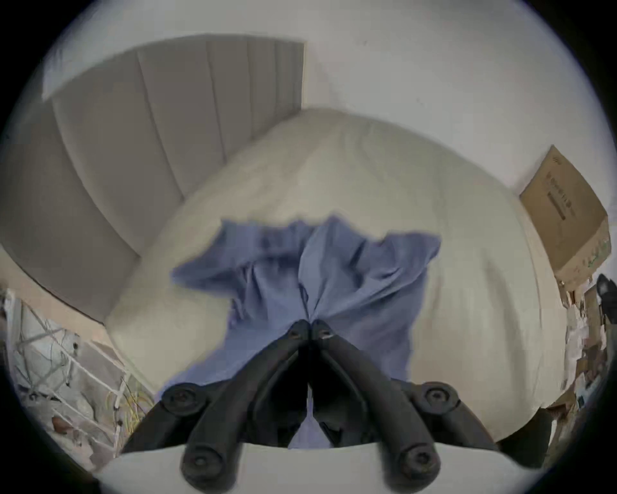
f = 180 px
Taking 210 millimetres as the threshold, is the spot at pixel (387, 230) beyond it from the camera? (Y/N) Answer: Y
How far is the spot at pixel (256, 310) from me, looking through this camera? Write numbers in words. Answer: two hundred nineteen millimetres
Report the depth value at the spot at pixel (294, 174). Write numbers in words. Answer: three hundred ninety-eight millimetres
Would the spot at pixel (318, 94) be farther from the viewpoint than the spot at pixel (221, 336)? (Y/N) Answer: Y
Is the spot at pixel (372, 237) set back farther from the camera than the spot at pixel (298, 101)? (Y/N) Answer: N
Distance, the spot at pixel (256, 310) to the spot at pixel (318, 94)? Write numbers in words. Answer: one thousand eleven millimetres
